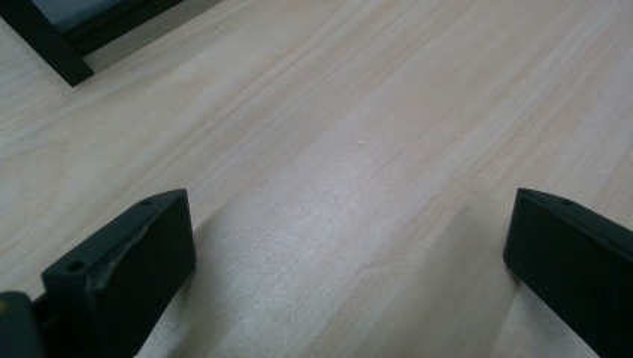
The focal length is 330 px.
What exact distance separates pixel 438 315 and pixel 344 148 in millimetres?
81

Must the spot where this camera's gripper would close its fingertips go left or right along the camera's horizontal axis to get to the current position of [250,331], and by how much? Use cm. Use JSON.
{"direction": "left", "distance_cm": 3.4}

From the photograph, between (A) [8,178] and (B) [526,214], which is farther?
(A) [8,178]

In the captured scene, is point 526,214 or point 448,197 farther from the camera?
point 448,197

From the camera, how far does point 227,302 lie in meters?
0.124

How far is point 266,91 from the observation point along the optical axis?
0.173m

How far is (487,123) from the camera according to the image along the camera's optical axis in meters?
0.160

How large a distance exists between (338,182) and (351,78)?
0.064 meters

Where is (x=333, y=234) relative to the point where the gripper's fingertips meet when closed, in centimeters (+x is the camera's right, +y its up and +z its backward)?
(-0.3, -1.6, -2.2)

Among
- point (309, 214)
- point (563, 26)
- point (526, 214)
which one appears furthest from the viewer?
point (563, 26)

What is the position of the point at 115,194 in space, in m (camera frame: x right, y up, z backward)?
(-0.092, -0.007, -0.147)

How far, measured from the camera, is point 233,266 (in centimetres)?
13.0

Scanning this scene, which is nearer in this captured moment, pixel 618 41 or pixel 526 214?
pixel 526 214

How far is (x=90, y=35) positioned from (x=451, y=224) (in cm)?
21.9

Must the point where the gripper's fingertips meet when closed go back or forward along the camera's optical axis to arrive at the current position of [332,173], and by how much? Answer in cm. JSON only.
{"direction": "forward", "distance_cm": 3.5}

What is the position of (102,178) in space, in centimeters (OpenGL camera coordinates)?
(-10.1, 0.1, -15.1)

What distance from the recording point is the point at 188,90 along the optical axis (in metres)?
0.176

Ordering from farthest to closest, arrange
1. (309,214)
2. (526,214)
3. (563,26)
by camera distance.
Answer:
(563,26) > (309,214) > (526,214)

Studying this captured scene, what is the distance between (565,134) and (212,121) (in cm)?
17.4

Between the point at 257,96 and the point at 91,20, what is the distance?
0.105 m

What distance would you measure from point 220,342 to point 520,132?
16.3 cm

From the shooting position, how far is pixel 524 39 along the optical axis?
0.617ft

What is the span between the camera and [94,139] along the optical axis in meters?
0.162

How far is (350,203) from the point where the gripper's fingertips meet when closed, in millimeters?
29

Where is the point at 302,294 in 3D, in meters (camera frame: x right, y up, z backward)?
(-0.006, -0.044, -0.125)

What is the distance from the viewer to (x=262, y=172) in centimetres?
15.0

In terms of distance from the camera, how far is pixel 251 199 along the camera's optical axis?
0.144m
